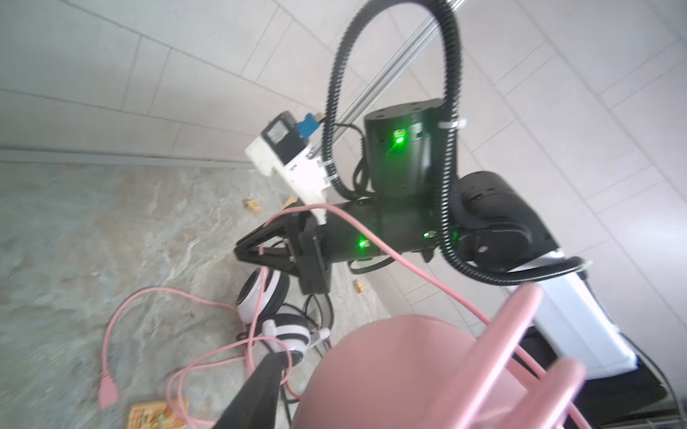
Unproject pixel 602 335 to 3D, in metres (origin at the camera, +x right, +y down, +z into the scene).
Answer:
(0.256, 0.094, 0.225)

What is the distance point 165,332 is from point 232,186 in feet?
1.075

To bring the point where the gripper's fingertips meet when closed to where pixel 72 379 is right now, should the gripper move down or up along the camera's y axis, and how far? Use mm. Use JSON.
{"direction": "down", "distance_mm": 100}

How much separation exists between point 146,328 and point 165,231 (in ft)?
0.493

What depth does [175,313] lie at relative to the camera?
1.161ft

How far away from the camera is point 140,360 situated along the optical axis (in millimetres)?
301

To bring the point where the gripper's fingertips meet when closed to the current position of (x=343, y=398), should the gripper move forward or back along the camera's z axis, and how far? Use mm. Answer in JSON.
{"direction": "back", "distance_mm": 27}

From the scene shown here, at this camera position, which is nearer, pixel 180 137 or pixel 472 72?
pixel 180 137

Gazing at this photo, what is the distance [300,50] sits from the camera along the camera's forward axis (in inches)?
19.11

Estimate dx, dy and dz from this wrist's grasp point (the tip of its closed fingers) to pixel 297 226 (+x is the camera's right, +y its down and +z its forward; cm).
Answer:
(-3.1, -5.2, 12.7)

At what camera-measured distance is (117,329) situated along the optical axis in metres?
0.300

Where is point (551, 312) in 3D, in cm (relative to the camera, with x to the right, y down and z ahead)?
(21.2, 7.6, 23.0)

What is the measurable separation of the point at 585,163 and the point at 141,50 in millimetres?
877

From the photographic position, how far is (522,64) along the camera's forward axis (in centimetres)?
57.1

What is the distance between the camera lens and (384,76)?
2.305 ft

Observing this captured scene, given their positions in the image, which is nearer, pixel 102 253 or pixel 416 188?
pixel 416 188

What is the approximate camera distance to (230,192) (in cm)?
55.3

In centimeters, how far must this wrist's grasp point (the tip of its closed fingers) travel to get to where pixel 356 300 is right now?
61.0

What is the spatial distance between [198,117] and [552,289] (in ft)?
1.948

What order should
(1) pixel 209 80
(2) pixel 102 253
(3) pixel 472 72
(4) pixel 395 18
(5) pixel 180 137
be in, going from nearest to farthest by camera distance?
(2) pixel 102 253
(1) pixel 209 80
(5) pixel 180 137
(4) pixel 395 18
(3) pixel 472 72

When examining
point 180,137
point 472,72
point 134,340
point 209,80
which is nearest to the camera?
point 134,340

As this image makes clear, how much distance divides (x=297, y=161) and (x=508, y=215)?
0.168 metres

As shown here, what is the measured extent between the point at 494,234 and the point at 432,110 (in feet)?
0.316

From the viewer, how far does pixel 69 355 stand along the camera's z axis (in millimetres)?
262

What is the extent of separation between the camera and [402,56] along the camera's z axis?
26.41 inches

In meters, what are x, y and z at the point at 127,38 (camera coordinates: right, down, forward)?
(-0.267, -0.234, 0.315)

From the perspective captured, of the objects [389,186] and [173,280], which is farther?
[173,280]
